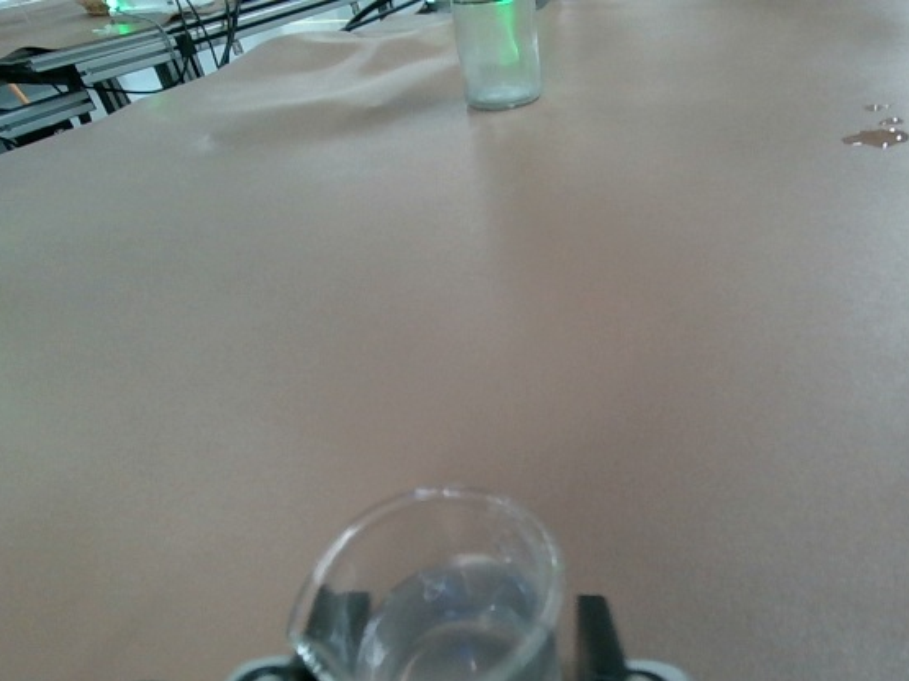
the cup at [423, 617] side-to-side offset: 1.3 centimetres to the left
